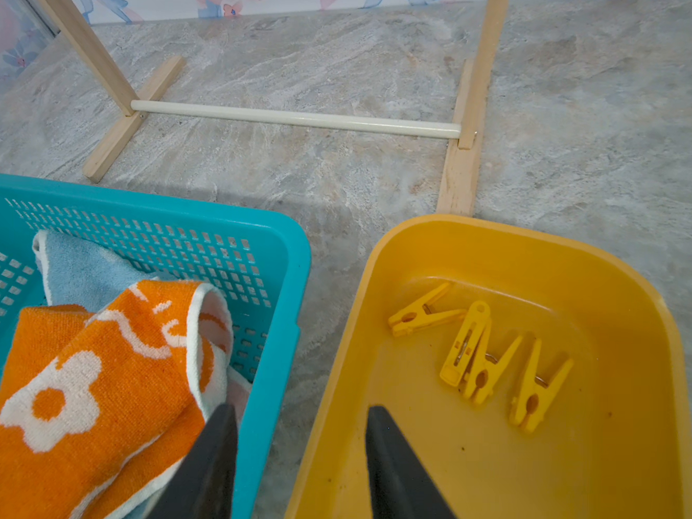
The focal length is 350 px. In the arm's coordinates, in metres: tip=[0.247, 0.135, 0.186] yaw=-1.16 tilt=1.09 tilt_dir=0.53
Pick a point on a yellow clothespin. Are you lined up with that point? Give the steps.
Yellow clothespin: pixel (535, 393)
Spot straight below the gripper: (366, 462)
Offset right in the picture ≈ 0.113 m
Offset up in the picture ≈ 0.034 m
Picture right, in the arm's axes = (cos(yaw), sin(yaw)) = (cos(-1.16), sin(-1.16)) = (0.399, -0.917)
Picture up, in the arm's axes = (-sin(yaw), cos(yaw)) = (0.917, 0.399)
Move = offset right × picture right + offset up × picture up = 0.113 × (0.399, -0.917) + 0.034 × (0.917, 0.399) = (0.076, -0.090) m
Goal = tip + move = (0.247, 0.135) + (0.076, -0.090) = (0.323, 0.045) m
Length of the move = √(0.076² + (-0.090)²) = 0.118 m
Lined up (within 0.02 m)? 0.118 ≥ 0.02, so no
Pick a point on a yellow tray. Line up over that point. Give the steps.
Yellow tray: pixel (598, 474)
Spot straight below the gripper: (366, 462)
Offset right in the picture ≈ 0.135 m
Offset up in the picture ≈ -0.005 m
Picture right, in the arm's axes = (cos(yaw), sin(yaw)) = (cos(-1.16), sin(-1.16)) = (0.399, -0.917)
Picture up, in the arm's axes = (-sin(yaw), cos(yaw)) = (0.917, 0.399)
Move = offset right × picture right + offset up × picture up = 0.135 × (0.399, -0.917) + (-0.005) × (0.917, 0.399) = (0.049, -0.126) m
Goal = tip + move = (0.247, 0.135) + (0.049, -0.126) = (0.296, 0.009) m
Length of the move = √(0.049² + (-0.126)²) = 0.135 m
Lined up already (within 0.02 m)? 0.135 ≥ 0.02, so no
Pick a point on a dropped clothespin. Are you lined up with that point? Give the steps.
Dropped clothespin: pixel (476, 323)
Spot straight below the gripper: (366, 462)
Offset right in the picture ≈ 0.083 m
Offset up in the picture ≈ 0.074 m
Picture right, in the arm's axes = (cos(yaw), sin(yaw)) = (cos(-1.16), sin(-1.16)) = (0.399, -0.917)
Picture up, in the arm's axes = (-sin(yaw), cos(yaw)) = (0.917, 0.399)
Move = offset right × picture right + offset up × picture up = 0.083 × (0.399, -0.917) + 0.074 × (0.917, 0.399) = (0.101, -0.047) m
Goal = tip + move = (0.247, 0.135) + (0.101, -0.047) = (0.348, 0.088) m
Length of the move = √(0.101² + (-0.047)²) = 0.111 m
Lined up (within 0.02 m)? 0.111 ≥ 0.02, so no
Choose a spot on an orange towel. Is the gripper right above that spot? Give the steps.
Orange towel: pixel (114, 384)
Spot straight below the gripper: (366, 462)
Offset right in the picture ≈ -0.136 m
Offset up in the picture ≈ 0.031 m
Picture right, in the arm's axes = (cos(yaw), sin(yaw)) = (cos(-1.16), sin(-1.16)) = (0.399, -0.917)
Picture up, in the arm's axes = (-sin(yaw), cos(yaw)) = (0.917, 0.399)
Move = offset right × picture right + offset up × picture up = -0.136 × (0.399, -0.917) + 0.031 × (0.917, 0.399) = (-0.026, 0.137) m
Goal = tip + move = (0.247, 0.135) + (-0.026, 0.137) = (0.221, 0.272) m
Length of the move = √((-0.026)² + 0.137²) = 0.139 m
Lined up (within 0.02 m)? 0.139 ≥ 0.02, so no
